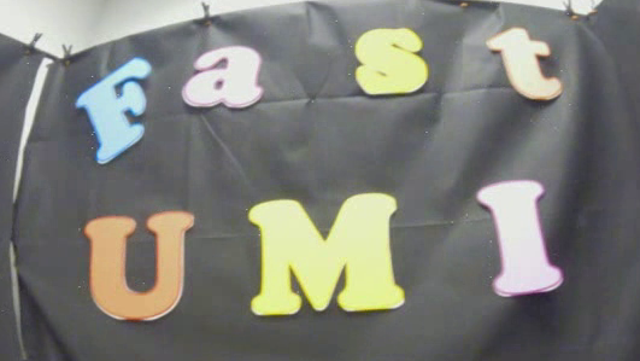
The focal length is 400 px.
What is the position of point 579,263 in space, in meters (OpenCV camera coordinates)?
(0.620, 0.189, 0.754)

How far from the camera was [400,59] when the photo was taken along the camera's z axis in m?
1.002

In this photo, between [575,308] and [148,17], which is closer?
[575,308]

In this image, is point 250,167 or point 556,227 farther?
point 250,167

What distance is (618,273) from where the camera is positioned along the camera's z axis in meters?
0.718

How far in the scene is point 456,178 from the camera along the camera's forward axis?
883 millimetres

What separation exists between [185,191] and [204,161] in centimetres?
10.2

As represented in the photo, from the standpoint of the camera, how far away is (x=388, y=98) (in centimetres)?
97.4

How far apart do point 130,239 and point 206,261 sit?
21.6 cm

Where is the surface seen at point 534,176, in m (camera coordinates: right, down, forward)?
(0.518, -0.033, 0.842)

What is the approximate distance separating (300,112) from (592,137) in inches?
30.44

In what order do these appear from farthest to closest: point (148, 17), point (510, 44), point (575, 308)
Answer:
point (148, 17) > point (510, 44) > point (575, 308)

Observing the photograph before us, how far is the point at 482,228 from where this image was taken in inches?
32.76

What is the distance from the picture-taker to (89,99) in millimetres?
1002

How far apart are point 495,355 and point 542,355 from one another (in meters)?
0.123

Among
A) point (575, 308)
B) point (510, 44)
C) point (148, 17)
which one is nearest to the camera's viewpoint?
point (575, 308)

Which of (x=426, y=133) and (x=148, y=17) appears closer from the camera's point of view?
(x=426, y=133)

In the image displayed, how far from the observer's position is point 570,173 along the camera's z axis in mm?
815

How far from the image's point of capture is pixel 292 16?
3.542ft

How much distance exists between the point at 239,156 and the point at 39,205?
578 millimetres

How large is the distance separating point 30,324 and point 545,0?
188.9 cm

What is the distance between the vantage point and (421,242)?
2.786 ft

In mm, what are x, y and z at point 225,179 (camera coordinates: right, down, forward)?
(-237, -8, 965)
